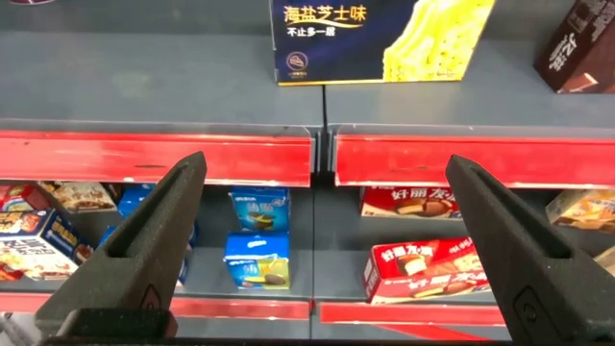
What's the z-distance of the surface at (319, 113) from the camera? Tell me briefly.
Estimated at 259 millimetres.
What's the z-distance of the red shelf rails @ (222, 159) from the camera? Tell me briefly.
Estimated at 255 millimetres.
What's the z-distance of the surface at (274, 200) from the camera? Tell me briefly.
Estimated at 552 millimetres.
What's the z-distance of the surface at (110, 128) from the camera? Tell me briefly.
Estimated at 250 millimetres.
What's the z-distance of the surface at (220, 19) from the camera? Tell me briefly.
Estimated at 357 millimetres.
What's the z-distance of the surface at (24, 271) from the camera? Tell me briefly.
Estimated at 550 millimetres.
In this picture, how far from the camera is the surface at (122, 317)? Tell me briefly.
Somewhere near 60 millimetres.
